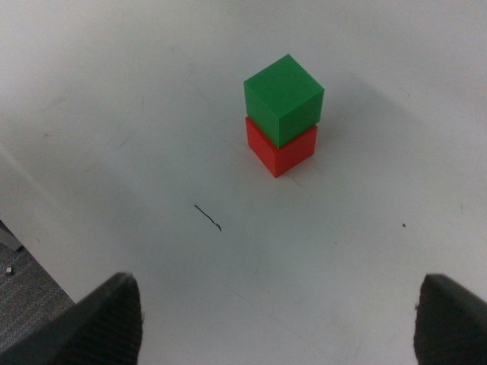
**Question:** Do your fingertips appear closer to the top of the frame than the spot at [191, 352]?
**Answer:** yes

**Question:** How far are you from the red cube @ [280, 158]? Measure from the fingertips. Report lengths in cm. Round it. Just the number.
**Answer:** 32

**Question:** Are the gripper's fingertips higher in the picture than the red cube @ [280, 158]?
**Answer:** no

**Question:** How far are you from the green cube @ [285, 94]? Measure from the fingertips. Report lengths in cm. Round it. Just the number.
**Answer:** 29

